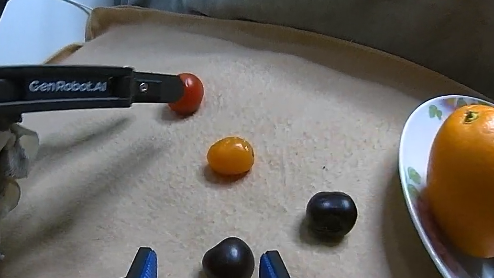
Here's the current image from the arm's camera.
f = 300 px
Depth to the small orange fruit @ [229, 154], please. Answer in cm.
approximately 17.3 cm

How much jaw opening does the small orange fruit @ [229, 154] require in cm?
approximately 2.9 cm

